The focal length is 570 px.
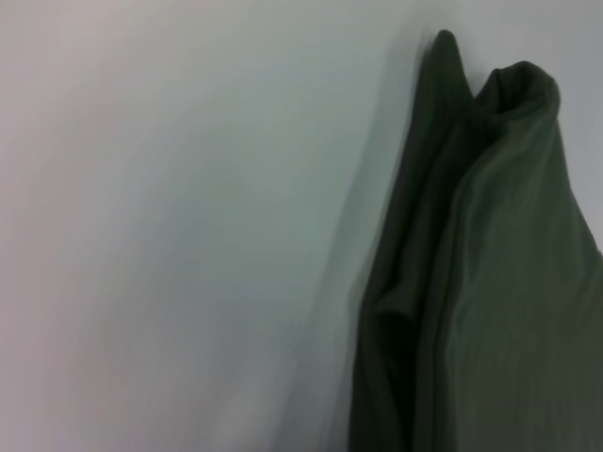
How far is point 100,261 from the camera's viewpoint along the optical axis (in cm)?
12.6

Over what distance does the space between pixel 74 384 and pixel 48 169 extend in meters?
0.045

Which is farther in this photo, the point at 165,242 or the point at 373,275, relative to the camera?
the point at 373,275

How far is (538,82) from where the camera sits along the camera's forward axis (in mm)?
238

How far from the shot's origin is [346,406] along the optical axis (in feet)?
0.621

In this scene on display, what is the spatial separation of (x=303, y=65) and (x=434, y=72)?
7.7 centimetres

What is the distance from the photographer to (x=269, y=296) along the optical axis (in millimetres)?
164

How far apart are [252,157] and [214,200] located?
0.76 inches

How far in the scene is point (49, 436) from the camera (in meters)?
0.115

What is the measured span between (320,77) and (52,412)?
0.127 m

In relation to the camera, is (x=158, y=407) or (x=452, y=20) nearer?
(x=158, y=407)

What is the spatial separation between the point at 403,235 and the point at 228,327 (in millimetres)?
87

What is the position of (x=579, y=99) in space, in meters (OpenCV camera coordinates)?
(0.204, -0.093, 0.415)

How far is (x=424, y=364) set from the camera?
7.59 inches

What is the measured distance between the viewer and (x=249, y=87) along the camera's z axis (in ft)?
0.537

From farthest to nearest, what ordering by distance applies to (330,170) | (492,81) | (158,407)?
(492,81) → (330,170) → (158,407)

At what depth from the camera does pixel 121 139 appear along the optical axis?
0.132m

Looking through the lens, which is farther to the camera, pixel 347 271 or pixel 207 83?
pixel 347 271

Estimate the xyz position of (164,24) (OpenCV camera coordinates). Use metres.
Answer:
(-0.032, -0.051, 0.143)

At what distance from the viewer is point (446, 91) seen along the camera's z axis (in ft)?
0.782

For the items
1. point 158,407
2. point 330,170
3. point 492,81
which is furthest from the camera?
point 492,81

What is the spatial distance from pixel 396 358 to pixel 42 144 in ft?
0.429

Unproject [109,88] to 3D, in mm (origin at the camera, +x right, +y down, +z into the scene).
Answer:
(-42, -32, 130)
